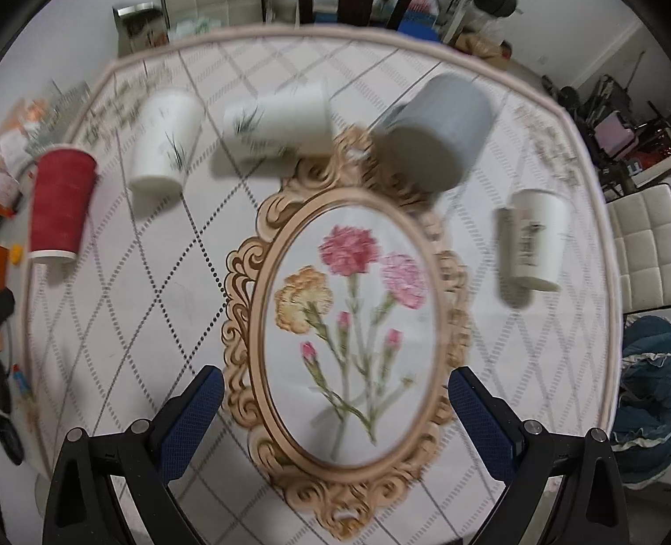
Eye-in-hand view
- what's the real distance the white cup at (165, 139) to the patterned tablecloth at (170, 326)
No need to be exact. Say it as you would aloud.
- one hundred sixty-nine millimetres
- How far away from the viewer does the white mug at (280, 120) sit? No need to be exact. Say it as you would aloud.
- one hundred ninety-three millimetres
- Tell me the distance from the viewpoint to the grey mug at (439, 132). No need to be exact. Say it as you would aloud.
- one hundred eighty-seven millimetres
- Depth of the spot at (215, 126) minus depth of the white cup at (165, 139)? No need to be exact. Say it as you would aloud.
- sixty-seven millimetres
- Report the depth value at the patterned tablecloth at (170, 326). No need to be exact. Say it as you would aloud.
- two hundred ten millimetres
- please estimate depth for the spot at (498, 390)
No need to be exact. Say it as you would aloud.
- two hundred twenty-nine millimetres
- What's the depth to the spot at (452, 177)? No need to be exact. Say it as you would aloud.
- two hundred ten millimetres
